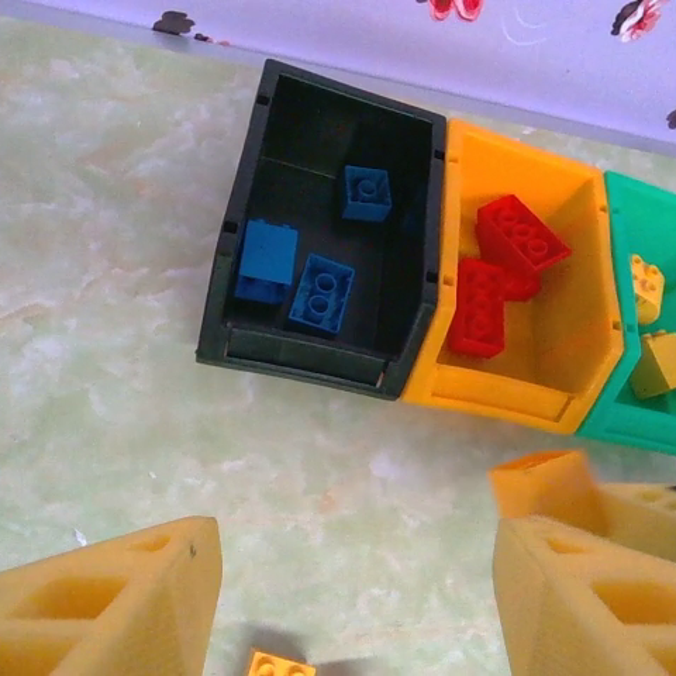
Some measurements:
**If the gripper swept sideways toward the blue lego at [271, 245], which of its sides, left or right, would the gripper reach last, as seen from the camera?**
left

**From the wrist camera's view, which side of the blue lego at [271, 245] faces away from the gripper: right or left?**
left

